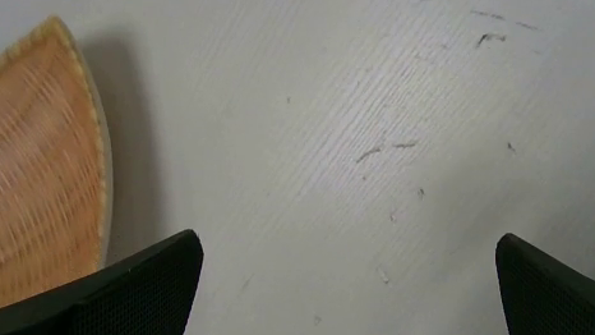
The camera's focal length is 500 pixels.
> is the gripper right of the wicker fruit bowl at (33, 141)
Answer yes or no.
yes
> Give the depth of the wicker fruit bowl at (33, 141) relative to the camera. (Unit: mm) Just the number.
318
